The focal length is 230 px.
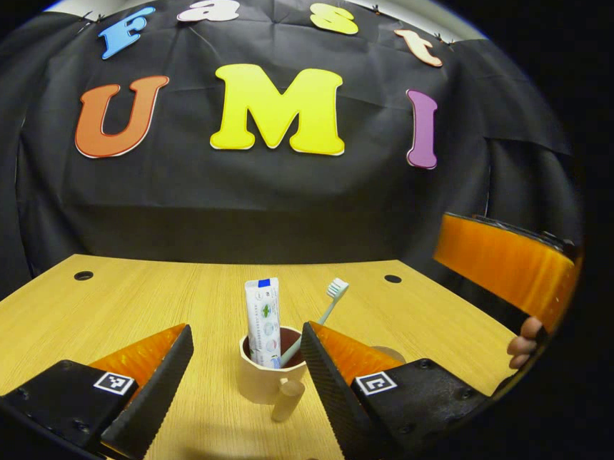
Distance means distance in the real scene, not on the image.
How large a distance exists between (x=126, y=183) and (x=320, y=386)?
0.593m

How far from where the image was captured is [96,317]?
0.728 ft

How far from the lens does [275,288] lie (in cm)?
21.0

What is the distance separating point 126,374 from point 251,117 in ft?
1.812

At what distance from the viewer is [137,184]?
427mm

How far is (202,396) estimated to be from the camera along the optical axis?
167 millimetres

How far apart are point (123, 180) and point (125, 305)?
34.9 centimetres

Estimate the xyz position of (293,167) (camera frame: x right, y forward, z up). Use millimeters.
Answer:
(-26, 524, 169)

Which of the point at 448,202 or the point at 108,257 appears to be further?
the point at 448,202

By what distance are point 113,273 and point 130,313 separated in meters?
0.198

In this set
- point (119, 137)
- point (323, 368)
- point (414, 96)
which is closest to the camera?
point (323, 368)

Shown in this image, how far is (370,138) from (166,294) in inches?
25.55

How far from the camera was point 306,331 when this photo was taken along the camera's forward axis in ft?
0.444

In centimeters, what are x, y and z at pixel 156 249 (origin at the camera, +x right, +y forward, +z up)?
(-38.9, 50.2, -5.8)

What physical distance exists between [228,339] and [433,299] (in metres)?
0.490

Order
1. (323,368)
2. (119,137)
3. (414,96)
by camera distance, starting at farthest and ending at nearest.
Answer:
1. (414,96)
2. (119,137)
3. (323,368)

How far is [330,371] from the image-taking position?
0.087m

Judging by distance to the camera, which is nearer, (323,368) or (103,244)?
(323,368)

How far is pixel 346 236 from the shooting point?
0.644 meters

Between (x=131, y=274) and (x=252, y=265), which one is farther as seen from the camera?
(x=252, y=265)

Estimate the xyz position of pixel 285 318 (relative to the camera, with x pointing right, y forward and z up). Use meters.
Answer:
(-0.030, 0.372, -0.176)

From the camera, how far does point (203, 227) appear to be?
20.43 inches

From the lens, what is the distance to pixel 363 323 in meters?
0.383
